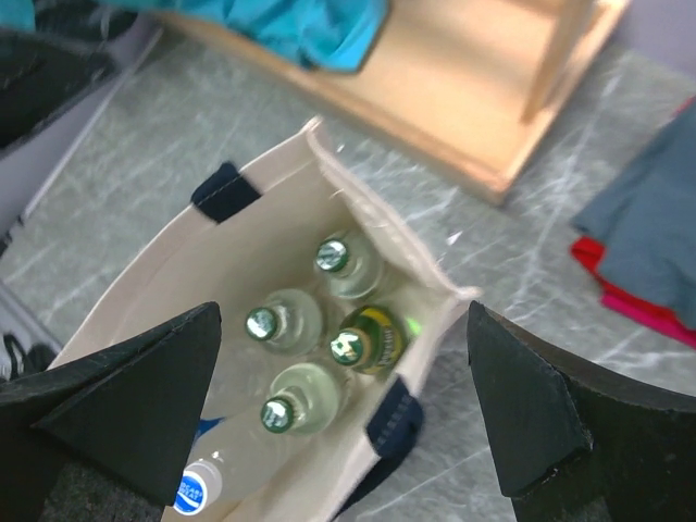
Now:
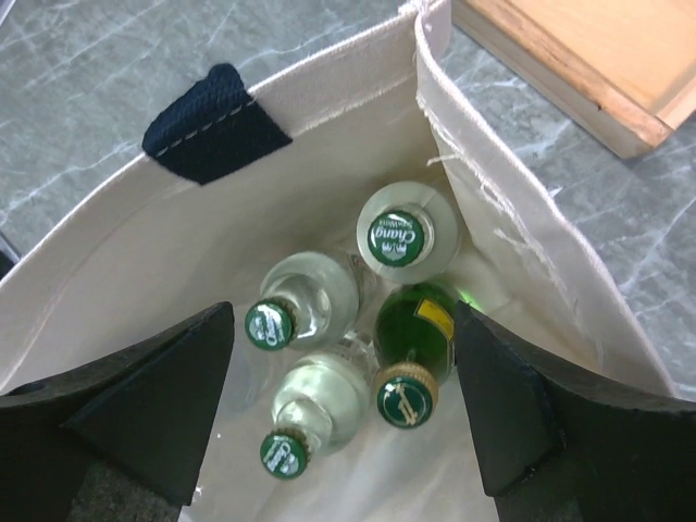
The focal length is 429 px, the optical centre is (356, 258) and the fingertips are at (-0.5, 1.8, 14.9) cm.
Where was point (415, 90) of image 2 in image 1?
[319, 166]
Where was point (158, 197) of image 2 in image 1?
[195, 232]
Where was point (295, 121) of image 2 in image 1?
[262, 185]
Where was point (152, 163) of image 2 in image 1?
[195, 210]
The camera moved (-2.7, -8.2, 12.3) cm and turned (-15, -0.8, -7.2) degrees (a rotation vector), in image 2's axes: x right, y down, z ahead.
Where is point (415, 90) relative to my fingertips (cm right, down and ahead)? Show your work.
Same point in image 1: (319, 166)
Lens distortion: small
Corrected for the turn = (319, 166) rotated by (15, 0.8, 7.2) degrees = (342, 35)
Disparity in x = 342 - 415 = -73 px
Pixels from centre = 342 - 356 = -14 px
Depth = (focal length × move right - pixels from centre × move ahead) / disparity = (429 × (-2.7) - (-14) × 12.3) / (-73) = (-1158.3 - (-172.2)) / (-73) = -986.1 / (-73) = 13.5 cm
Right of the camera = (x - centre x) × depth / focal length = (415 - 356) × 13.5 / 429 = 1.9 cm
Down from the camera = (y - centre y) × depth / focal length = (90 - 258) × 13.5 / 429 = -5.3 cm
From the fingertips = (right, down, depth) - fingertips = (1.9, -5.3, 13.5) - (-0.5, 1.8, 14.9) = (2.4, -7.1, -1.4) cm
Would closing now pinch that exact spot? no
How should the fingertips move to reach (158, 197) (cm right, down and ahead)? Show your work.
Same point in image 1: (195, 232)
Lens distortion: small
Corrected for the turn = (195, 232) rotated by (15, 0.8, 7.2) degrees = (205, 94)
Disparity in y = 94 - 197 = -103 px
Pixels from centre = 94 - 258 = -164 px
Depth = (focal length × move down - pixels from centre × move ahead) / disparity = (429 × (-8.2) - (-164) × 12.3) / (-103) = (-3517.8 - (-2017.2)) / (-103) = -1500.6 / (-103) = 14.6 cm
Right of the camera = (x - centre x) × depth / focal length = (158 - 356) × 14.6 / 429 = -6.7 cm
Down from the camera = (y - centre y) × depth / focal length = (197 - 258) × 14.6 / 429 = -2.1 cm
From the fingertips = (right, down, depth) - fingertips = (-6.7, -2.1, 14.6) - (-0.5, 1.8, 14.9) = (-6.2, -3.9, -0.3) cm
Would closing now pinch that exact spot? no
